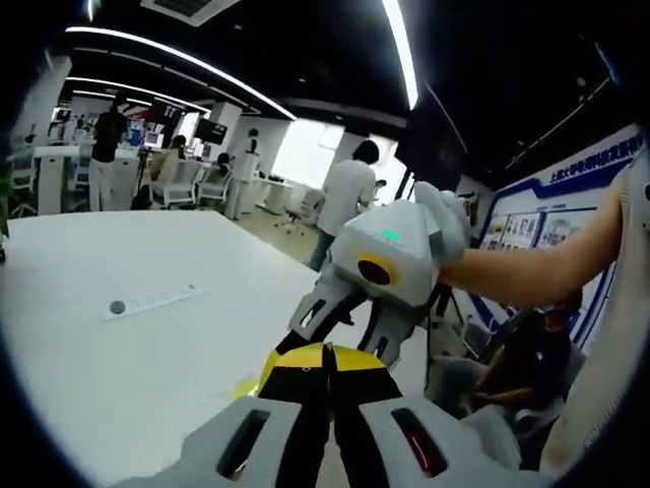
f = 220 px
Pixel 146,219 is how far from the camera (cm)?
Looks like 64.1 cm.
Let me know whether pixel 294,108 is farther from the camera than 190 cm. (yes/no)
Yes
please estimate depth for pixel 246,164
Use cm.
309.0 cm from the camera.
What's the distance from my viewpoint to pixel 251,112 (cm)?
It's roughly 543.0 cm from the lens.
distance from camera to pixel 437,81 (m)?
Estimated at 1.904 m.
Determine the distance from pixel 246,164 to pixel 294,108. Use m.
That's roughly 2.547 m.
